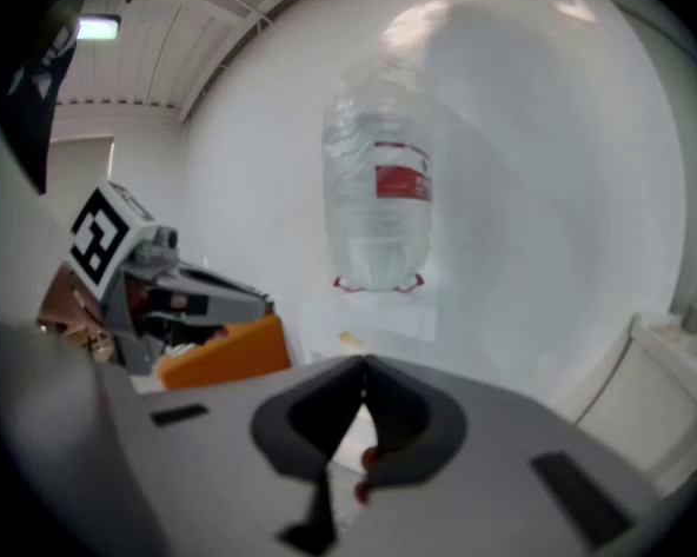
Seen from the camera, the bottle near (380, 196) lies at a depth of 28.6 cm.
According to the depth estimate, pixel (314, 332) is 38.6 cm from the camera.
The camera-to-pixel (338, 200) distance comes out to 33.0 cm.
